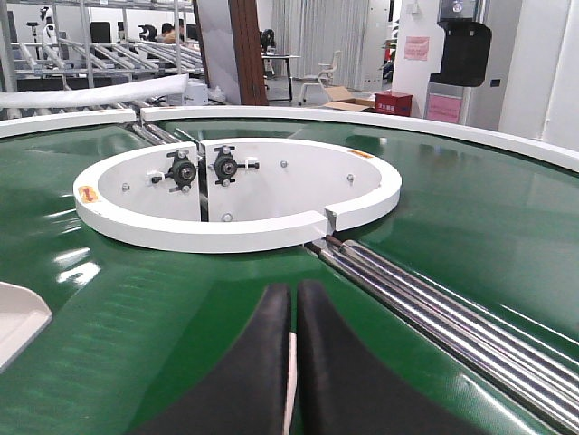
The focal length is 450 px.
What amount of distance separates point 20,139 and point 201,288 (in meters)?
1.00

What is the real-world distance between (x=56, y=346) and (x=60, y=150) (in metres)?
0.83

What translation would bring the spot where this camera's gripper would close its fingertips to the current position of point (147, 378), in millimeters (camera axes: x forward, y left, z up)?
(302, 134, -134)

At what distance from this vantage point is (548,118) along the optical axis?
3.16 metres

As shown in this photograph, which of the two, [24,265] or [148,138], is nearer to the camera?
[24,265]

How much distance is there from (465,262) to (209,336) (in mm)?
386

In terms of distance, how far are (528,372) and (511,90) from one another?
10.988 ft

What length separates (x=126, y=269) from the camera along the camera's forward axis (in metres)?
0.60

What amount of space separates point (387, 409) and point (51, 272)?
2.054 feet

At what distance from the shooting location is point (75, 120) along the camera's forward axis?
1.40 metres

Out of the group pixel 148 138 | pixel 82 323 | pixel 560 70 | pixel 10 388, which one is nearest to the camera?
pixel 10 388

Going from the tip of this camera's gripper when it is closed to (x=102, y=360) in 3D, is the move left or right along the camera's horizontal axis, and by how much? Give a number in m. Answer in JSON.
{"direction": "left", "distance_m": 0.184}

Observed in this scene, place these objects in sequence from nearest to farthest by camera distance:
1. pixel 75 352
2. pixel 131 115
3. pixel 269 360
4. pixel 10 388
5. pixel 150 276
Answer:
pixel 269 360
pixel 10 388
pixel 75 352
pixel 150 276
pixel 131 115

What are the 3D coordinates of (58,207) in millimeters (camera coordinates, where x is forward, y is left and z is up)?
(803, 414, -7)

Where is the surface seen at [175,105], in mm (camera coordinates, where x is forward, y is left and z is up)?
(2014, 517, 438)

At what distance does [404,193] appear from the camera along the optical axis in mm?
929

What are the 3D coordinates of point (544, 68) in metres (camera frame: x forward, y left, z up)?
(3.124, -1.756, 0.933)

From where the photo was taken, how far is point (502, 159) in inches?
47.01

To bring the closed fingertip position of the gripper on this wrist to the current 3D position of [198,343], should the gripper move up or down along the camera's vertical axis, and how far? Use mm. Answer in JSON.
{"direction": "down", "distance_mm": 117}

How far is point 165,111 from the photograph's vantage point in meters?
1.56

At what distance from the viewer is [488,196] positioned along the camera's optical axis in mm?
920

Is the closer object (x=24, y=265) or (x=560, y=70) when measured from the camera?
(x=24, y=265)

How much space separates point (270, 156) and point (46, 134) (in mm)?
683

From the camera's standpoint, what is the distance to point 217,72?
7.427ft

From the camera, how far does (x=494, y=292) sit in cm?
57.8

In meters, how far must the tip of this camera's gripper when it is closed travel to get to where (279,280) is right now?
0.48
